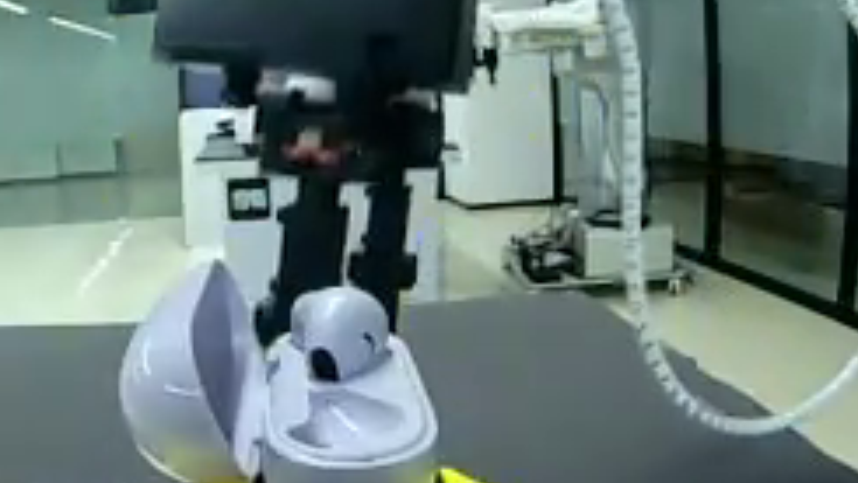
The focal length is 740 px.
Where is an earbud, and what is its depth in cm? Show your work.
Position in the image: (341, 327)
Opposite edges: (292, 334), (390, 334)
Size in pixels = 390 − 292 = 98 px
True size ≈ 1.5 cm
Distance = focal length × true size ÷ size in pixels = 740 × 1.5 ÷ 98 = 11.3 cm
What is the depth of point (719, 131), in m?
3.346
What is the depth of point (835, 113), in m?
2.593
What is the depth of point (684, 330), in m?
2.587
